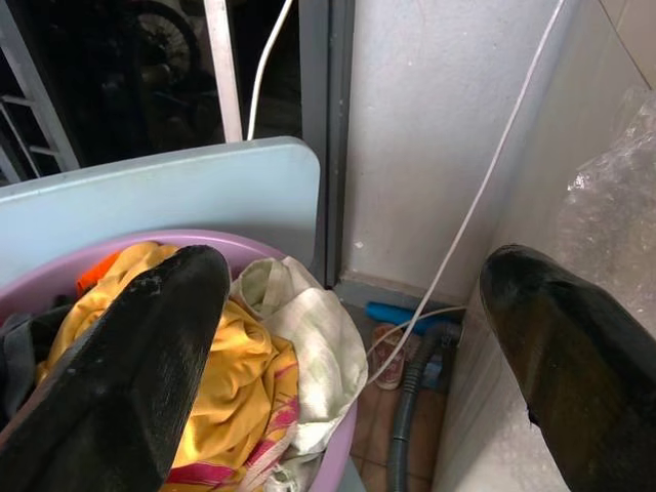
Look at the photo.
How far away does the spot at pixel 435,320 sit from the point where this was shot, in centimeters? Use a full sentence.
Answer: The distance between the lens and the spot at pixel 435,320 is 96.0 centimetres.
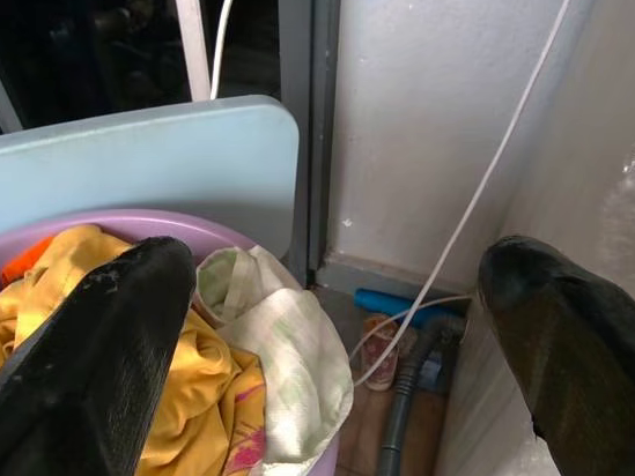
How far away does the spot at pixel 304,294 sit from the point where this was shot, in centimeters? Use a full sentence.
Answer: The distance between the lens and the spot at pixel 304,294 is 28.4 centimetres.
